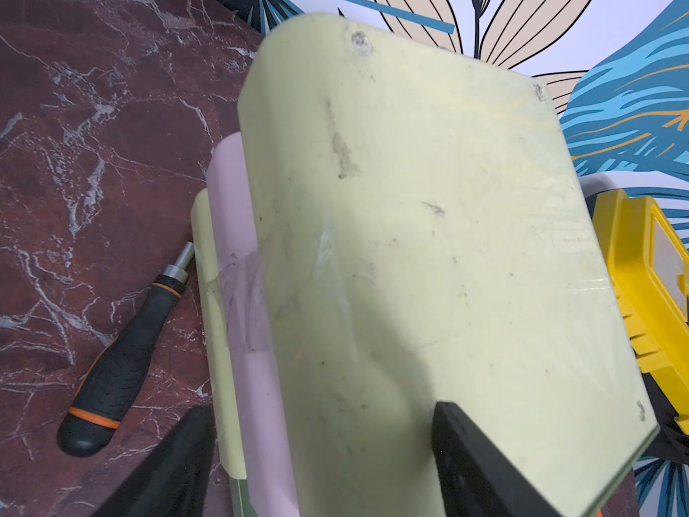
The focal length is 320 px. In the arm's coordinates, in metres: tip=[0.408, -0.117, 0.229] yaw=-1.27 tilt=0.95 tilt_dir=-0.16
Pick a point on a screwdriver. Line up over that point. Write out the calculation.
Screwdriver: at (126, 361)
Going straight down, the gripper lands at: (321, 417)
Error right in the image ≈ -0.047 m
Error up in the image ≈ 0.015 m
Image right, in the arm's axes = (cos(yaw), sin(yaw)) = (cos(-1.27), sin(-1.27)) = (0.296, -0.955)
Image up, in the arm's axes = (-sin(yaw), cos(yaw)) = (0.955, 0.296)
Move = error right * image right + error up * image up = -0.047 * (0.296, -0.955) + 0.015 * (0.955, 0.296) = (0.000, 0.049) m
New position = tip + move = (0.408, -0.117) + (0.000, 0.049) = (0.408, -0.068) m
Distance to move = sqrt(0.000^2 + 0.049^2) = 0.049 m
Already lined up (within 0.02 m)? 0.049 >= 0.02, so no
